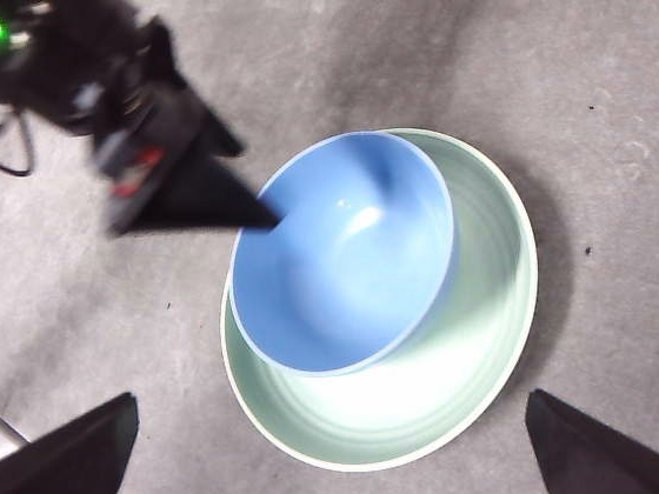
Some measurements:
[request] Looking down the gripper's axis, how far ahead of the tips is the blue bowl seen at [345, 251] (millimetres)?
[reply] about 222 millimetres
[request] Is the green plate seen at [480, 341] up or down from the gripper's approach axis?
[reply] down
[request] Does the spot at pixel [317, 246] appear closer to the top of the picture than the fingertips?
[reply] yes
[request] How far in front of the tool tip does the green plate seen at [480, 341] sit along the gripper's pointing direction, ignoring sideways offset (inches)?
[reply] about 5.7 inches
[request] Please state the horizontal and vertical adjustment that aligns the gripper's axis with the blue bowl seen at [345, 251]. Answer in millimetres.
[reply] right 8 millimetres; down 34 millimetres
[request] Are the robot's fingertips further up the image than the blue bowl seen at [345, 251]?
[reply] no
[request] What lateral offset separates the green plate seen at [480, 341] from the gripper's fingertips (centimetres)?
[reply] right 7.8 centimetres
